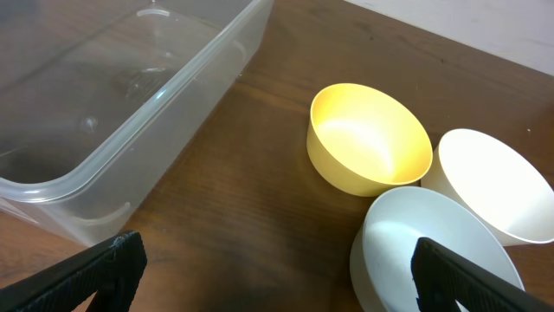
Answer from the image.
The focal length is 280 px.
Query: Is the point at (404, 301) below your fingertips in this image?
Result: Yes.
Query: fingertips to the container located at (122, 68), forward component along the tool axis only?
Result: About 0.229 metres, forward only.
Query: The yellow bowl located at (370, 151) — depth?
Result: 0.306 metres, roughly.
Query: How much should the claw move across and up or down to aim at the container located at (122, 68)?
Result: Roughly 0.160 metres left and 0.033 metres up.
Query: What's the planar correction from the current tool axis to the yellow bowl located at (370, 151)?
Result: It's 0.103 metres right and 0.052 metres down.
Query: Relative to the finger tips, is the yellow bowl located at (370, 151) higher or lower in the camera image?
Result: The yellow bowl located at (370, 151) is higher in the camera image.
